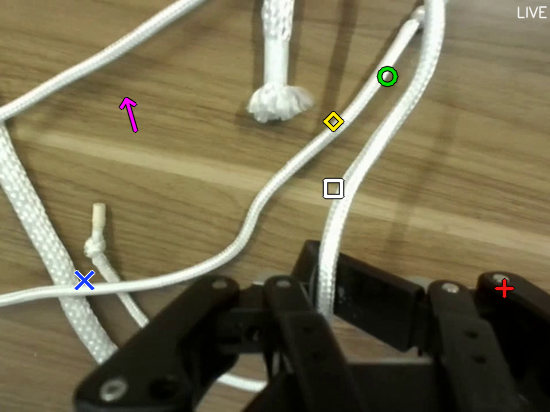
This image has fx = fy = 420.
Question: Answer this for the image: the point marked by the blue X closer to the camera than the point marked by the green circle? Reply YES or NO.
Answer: NO

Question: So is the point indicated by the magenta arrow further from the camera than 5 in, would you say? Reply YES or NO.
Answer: YES

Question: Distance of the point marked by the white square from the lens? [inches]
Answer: Roughly 8.9 in from the viewpoint.

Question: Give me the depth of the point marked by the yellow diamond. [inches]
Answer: 8.5 in from the camera.

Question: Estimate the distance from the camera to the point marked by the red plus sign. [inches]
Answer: Looks like 5.0 in.

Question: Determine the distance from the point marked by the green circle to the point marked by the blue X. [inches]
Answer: approx 8.0 in

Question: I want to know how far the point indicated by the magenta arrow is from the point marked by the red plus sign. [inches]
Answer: It's about 7.2 in.

